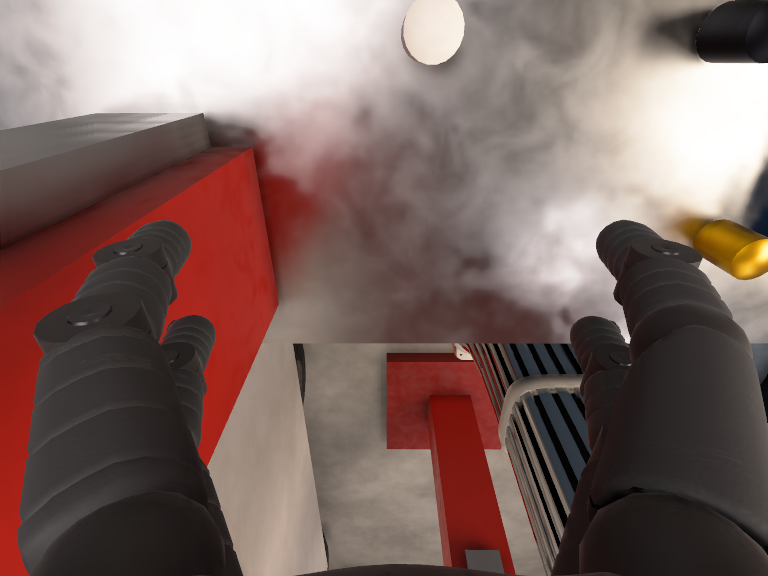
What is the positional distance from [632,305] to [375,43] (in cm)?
32.6

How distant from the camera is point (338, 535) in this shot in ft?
7.888

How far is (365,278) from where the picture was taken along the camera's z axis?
444 millimetres

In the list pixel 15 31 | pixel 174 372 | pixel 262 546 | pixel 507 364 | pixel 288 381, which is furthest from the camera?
pixel 288 381

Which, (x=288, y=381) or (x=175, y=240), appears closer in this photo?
(x=175, y=240)

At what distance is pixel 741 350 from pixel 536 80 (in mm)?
346

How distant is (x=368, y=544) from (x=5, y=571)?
2.790 meters

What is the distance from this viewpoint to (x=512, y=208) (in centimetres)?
40.1

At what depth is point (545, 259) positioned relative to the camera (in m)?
0.431

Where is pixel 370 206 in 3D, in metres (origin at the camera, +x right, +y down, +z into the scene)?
(-0.014, -0.085, 0.401)

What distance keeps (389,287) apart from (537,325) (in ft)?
0.627

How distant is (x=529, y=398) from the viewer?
0.752 meters

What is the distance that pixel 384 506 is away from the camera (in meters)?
2.243

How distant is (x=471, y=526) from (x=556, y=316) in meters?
1.042

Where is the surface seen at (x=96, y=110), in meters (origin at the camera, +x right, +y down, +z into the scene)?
(-0.265, -0.164, 0.356)

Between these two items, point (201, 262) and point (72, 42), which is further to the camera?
point (72, 42)

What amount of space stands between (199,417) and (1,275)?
11.1 centimetres

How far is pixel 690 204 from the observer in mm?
398

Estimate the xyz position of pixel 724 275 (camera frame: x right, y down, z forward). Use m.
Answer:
(0.389, -0.014, 0.440)

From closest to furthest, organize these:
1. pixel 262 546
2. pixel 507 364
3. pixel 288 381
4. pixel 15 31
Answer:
pixel 15 31
pixel 507 364
pixel 262 546
pixel 288 381

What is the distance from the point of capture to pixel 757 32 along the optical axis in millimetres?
275

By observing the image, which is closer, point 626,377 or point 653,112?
point 626,377

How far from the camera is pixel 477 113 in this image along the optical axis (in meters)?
0.355
